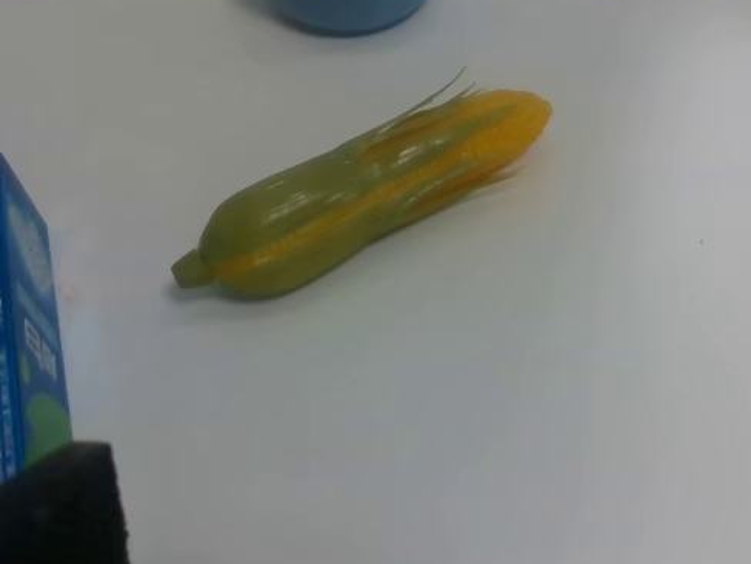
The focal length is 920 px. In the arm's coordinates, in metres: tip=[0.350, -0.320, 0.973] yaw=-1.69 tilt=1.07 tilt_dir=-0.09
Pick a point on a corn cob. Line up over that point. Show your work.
Corn cob: at (362, 198)
Where the gripper would land: below the image
Error right in the image ~ -0.074 m
Error up in the image ~ 0.250 m
Image right, in the arm's axes = (cos(yaw), sin(yaw)) = (cos(-1.69), sin(-1.69)) = (-0.119, -0.993)
Image up, in the arm's axes = (-sin(yaw), cos(yaw)) = (0.993, -0.119)
Move = error right * image right + error up * image up = -0.074 * (-0.119, -0.993) + 0.250 * (0.993, -0.119) = (0.257, 0.044) m
New position = tip + move = (0.350, -0.320) + (0.257, 0.044) = (0.607, -0.276) m
Distance to move = sqrt(0.257**2 + 0.044**2) = 0.261 m
Lined up to begin with (within 0.02 m)? 0.261 >= 0.02, so no
